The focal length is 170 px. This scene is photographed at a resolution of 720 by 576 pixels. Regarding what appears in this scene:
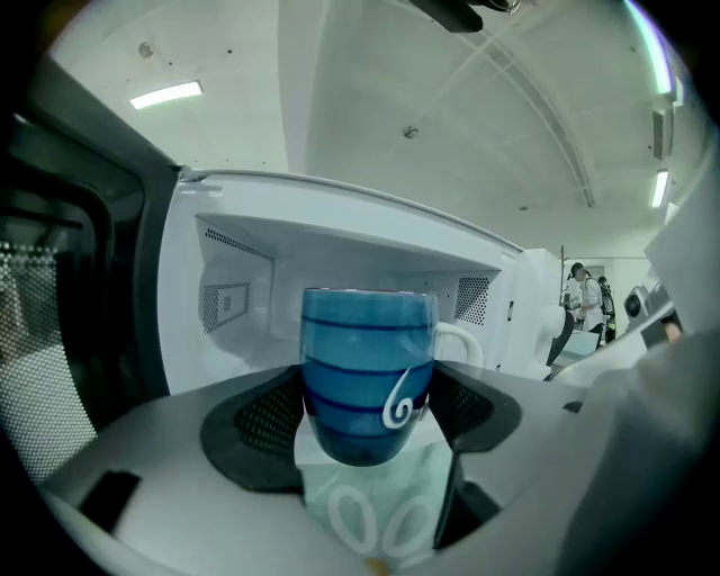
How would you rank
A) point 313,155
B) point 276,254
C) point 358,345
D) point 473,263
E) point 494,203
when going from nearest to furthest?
point 358,345, point 473,263, point 276,254, point 313,155, point 494,203

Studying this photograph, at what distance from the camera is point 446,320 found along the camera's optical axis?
23.0 cm

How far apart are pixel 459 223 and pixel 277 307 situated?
1.149ft

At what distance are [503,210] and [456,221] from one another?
5199mm

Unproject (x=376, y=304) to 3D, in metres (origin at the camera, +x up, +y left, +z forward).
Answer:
(-0.008, -0.006, 0.070)

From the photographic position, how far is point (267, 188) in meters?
0.10

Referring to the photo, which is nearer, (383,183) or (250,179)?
(250,179)

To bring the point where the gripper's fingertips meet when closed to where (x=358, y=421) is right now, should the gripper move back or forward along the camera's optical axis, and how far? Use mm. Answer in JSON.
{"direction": "back", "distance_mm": 40}

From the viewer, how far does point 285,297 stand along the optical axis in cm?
34.0

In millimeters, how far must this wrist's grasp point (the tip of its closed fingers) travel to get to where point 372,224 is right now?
96

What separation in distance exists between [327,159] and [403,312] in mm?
3691

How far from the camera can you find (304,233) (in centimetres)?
11.8

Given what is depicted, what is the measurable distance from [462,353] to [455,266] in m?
0.10

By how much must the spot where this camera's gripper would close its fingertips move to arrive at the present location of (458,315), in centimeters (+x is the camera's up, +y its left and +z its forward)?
(1.2, -12.2, 10.0)

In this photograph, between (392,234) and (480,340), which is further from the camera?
(480,340)

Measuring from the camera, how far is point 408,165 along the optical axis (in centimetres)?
280.4

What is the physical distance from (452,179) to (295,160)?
3.07 m

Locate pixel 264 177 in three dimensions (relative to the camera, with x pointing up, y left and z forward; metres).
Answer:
(0.072, 0.065, 0.093)

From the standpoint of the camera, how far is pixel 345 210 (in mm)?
110

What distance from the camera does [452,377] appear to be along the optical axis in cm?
7.1

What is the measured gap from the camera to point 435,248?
0.13 m

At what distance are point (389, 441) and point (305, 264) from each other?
32.7 centimetres

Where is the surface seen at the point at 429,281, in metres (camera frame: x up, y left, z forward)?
(0.006, -0.114, 0.279)

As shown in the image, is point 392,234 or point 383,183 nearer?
point 392,234

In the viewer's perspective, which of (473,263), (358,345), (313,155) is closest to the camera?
(358,345)

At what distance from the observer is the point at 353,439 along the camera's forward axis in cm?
7.0

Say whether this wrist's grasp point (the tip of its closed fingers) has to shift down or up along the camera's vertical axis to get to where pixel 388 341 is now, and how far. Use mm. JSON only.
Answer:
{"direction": "up", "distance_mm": 29}
